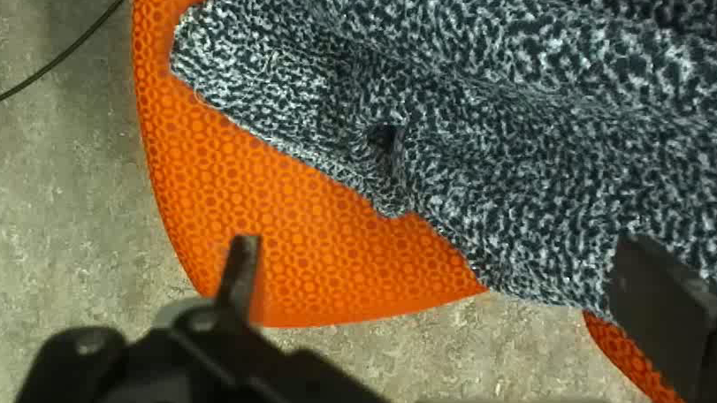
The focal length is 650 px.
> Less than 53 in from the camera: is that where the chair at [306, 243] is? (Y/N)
Y
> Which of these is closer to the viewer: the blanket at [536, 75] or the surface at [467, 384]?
The blanket at [536, 75] is nearer the lens.
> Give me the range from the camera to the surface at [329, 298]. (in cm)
Its depth is about 79.0 cm.
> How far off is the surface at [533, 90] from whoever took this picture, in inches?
18.6 in, roughly.
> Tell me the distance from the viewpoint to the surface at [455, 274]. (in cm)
I'd estimate 80.4 cm.
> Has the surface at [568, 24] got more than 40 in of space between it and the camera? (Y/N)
N
